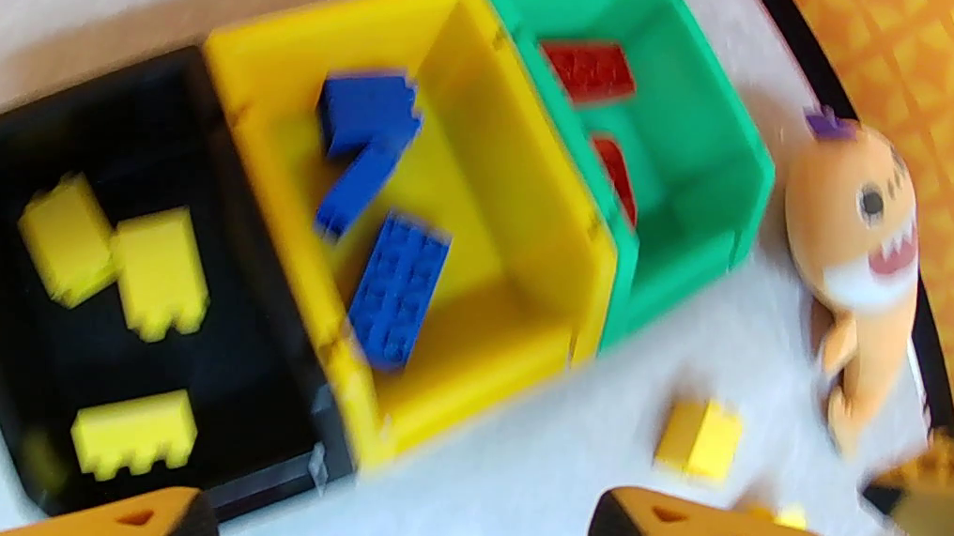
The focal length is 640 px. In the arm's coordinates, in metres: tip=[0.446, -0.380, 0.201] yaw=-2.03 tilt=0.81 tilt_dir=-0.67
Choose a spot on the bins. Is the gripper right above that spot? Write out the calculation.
Bins: at (464, 391)
Spot straight below the gripper: (268, 433)
Offset right in the image: about 0.075 m
Offset up in the image: about 0.017 m
Image right, in the arm's axes = (cos(yaw), sin(yaw)) = (cos(-2.03), sin(-2.03)) = (-0.443, -0.896)
Image up, in the arm's axes = (-sin(yaw), cos(yaw)) = (0.896, -0.443)
Move = offset right * image right + offset up * image up = 0.075 * (-0.443, -0.896) + 0.017 * (0.896, -0.443) = (-0.018, -0.075) m
New position = tip + move = (0.446, -0.380) + (-0.018, -0.075) = (0.428, -0.455) m
Distance to move = sqrt((-0.018)^2 + (-0.075)^2) = 0.077 m
Lined up (within 0.02 m)? 0.077 >= 0.02, so no
